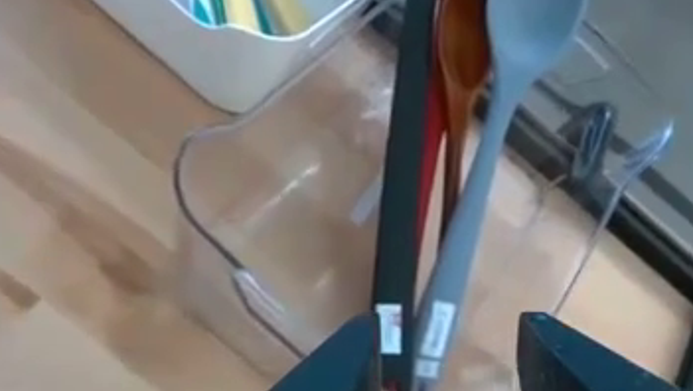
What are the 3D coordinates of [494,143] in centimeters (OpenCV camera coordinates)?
(7.9, -2.8, 33.9)

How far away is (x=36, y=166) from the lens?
33.4cm

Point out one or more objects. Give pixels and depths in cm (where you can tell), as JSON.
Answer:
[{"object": "grey spoon", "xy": [502, 123], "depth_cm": 34.1}, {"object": "dark spoon", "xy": [415, 105], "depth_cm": 34.4}, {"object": "clear tub", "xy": [289, 261]}]

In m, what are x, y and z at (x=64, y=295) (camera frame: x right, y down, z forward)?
(-0.132, 0.047, 0.311)

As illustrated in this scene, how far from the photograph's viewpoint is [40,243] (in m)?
0.32

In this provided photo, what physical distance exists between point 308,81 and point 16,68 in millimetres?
161

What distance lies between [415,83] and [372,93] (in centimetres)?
8.6

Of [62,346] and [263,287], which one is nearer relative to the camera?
[62,346]

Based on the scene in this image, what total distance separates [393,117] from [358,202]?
0.215 ft

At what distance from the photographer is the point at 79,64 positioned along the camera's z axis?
0.37 m

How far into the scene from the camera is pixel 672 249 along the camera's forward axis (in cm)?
44.3

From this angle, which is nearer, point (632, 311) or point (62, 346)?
point (62, 346)

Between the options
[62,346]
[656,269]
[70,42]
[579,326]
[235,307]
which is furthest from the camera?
[656,269]

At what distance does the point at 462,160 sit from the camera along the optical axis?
0.37 m

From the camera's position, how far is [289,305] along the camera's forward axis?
1.129 feet

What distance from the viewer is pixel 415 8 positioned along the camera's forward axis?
352 millimetres

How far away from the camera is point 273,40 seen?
315 mm

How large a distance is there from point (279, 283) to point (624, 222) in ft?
0.83
